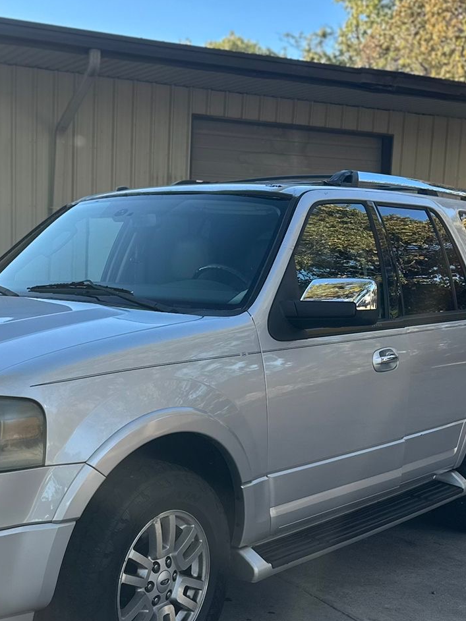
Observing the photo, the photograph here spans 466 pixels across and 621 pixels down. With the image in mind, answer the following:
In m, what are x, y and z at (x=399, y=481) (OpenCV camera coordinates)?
(0.84, 0.87, 5.05)

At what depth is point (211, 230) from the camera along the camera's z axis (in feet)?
14.8

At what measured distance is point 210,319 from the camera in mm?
3837

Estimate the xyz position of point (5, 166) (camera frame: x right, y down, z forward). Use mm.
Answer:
(-2650, -1677, 11520)

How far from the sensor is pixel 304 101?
1361cm

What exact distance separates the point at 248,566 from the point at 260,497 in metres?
0.28

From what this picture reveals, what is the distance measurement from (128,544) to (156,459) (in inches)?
14.6

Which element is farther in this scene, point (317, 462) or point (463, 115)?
point (463, 115)

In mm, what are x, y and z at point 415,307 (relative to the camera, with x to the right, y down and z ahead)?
(916, -7, 5142)

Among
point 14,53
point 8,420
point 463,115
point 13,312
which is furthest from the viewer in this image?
point 463,115

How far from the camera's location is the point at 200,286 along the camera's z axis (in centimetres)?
422

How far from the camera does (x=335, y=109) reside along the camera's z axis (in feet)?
45.8

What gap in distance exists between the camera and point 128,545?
3273 mm

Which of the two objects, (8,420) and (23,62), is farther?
(23,62)

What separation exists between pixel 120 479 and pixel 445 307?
2633 millimetres

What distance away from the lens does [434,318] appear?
5.27 m

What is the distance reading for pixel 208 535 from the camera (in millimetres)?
3663

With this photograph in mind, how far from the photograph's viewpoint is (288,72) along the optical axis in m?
11.7

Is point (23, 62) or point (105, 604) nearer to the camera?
point (105, 604)

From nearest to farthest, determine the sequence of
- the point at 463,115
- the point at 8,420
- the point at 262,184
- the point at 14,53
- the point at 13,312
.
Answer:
1. the point at 8,420
2. the point at 13,312
3. the point at 262,184
4. the point at 14,53
5. the point at 463,115

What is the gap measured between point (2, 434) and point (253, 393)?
123cm

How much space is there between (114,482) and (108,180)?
9.30 metres

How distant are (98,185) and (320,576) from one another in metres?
7.99
